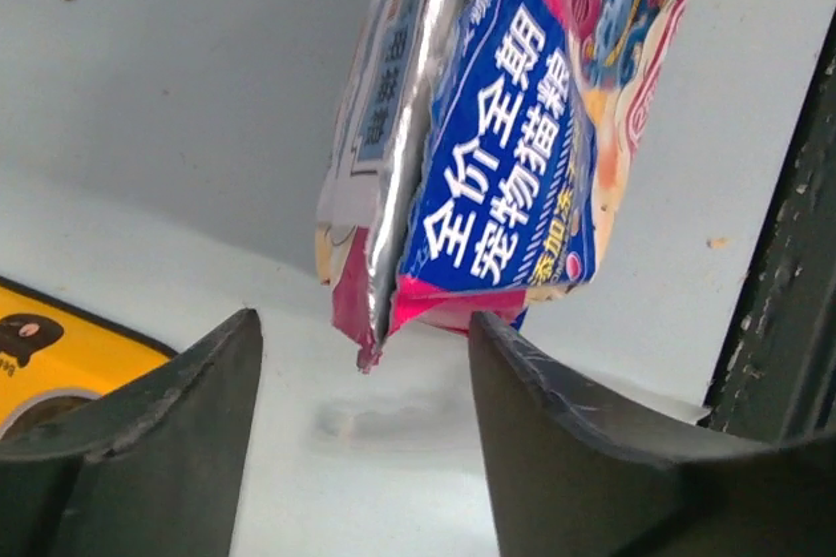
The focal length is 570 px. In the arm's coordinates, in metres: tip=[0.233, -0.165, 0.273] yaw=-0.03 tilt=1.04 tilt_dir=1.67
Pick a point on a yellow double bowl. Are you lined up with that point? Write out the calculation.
Yellow double bowl: pixel (77, 335)
Spot straight below the gripper: (374, 321)
Gap right in the image ≈ -0.281 m
Gap up in the image ≈ -0.006 m
Image right, in the arm's axes = (cos(yaw), sin(yaw)) = (cos(-0.03), sin(-0.03)) = (1.000, -0.030)
Image up, in the arm's axes = (-sin(yaw), cos(yaw)) = (0.030, 1.000)
Move = gap right * image right + gap up * image up = -0.281 * (1.000, -0.030) + (-0.006) * (0.030, 1.000) = (-0.281, 0.002) m
New position = tip + move = (0.233, -0.165) + (-0.281, 0.002) = (-0.048, -0.163) m
Length of the move = sqrt((-0.281)^2 + 0.002^2) = 0.281 m
Lined up (within 0.02 m)? 0.281 >= 0.02, so no
